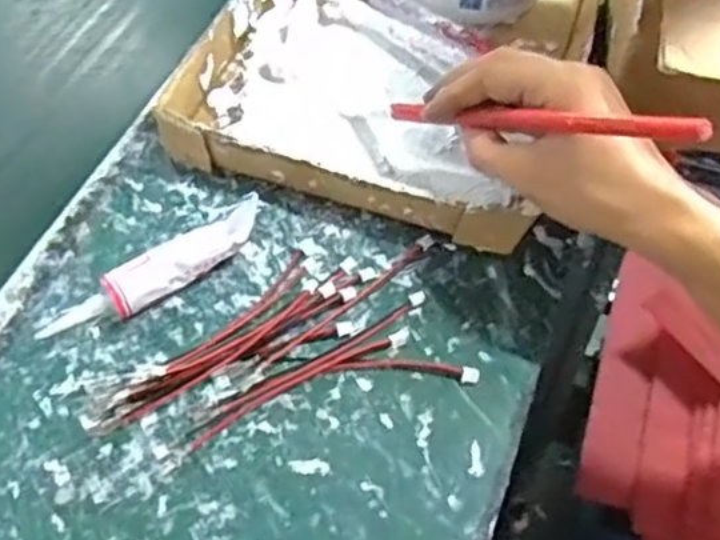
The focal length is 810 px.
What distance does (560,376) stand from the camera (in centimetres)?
111.7

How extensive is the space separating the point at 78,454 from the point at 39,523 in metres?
0.034

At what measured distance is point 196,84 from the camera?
51.4cm

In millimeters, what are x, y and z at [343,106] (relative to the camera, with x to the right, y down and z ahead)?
(-11, -108, 525)

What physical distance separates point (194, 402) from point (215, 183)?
139 mm

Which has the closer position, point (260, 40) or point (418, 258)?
point (418, 258)

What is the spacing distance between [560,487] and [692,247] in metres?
0.833

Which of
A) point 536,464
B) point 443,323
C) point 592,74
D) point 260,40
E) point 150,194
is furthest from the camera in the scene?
point 536,464

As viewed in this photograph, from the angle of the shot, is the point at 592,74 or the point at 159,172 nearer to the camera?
the point at 592,74

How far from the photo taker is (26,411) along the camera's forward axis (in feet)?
1.353

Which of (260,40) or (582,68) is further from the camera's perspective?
(260,40)

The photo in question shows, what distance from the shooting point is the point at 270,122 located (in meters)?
0.514

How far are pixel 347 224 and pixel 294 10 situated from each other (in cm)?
19.0

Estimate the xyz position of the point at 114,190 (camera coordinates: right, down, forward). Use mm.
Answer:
(-149, -49, 490)

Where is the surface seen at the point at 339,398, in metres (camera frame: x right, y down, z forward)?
(-0.010, 0.064, 0.415)

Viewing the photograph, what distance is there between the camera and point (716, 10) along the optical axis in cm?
37.6

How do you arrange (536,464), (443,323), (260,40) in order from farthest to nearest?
(536,464), (260,40), (443,323)

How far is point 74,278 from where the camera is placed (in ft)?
1.491

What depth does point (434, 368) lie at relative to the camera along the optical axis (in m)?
0.420

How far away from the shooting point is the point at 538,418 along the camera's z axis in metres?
1.130

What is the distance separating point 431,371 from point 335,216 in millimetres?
113

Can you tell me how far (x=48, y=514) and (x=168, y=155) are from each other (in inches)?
8.59

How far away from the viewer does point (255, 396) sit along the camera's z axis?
41.6 cm
